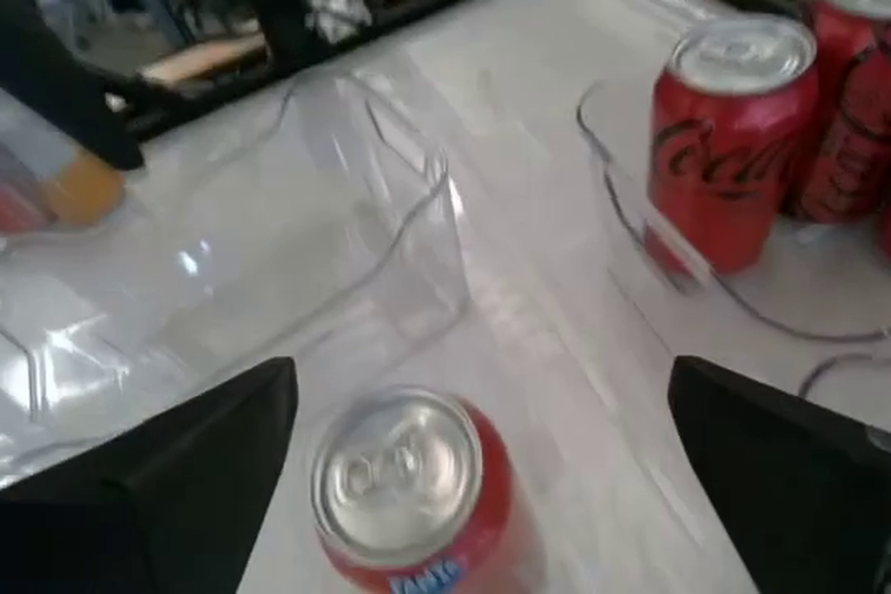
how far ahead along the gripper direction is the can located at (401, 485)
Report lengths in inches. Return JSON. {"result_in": 1.2}
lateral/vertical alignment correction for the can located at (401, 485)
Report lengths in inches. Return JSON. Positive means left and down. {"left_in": 0.8, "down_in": 2.0}
